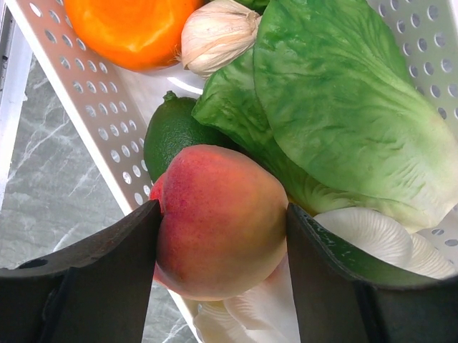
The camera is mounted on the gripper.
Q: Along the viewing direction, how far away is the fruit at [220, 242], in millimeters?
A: Roughly 124 mm.
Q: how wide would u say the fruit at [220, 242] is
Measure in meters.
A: Roughly 0.05 m.
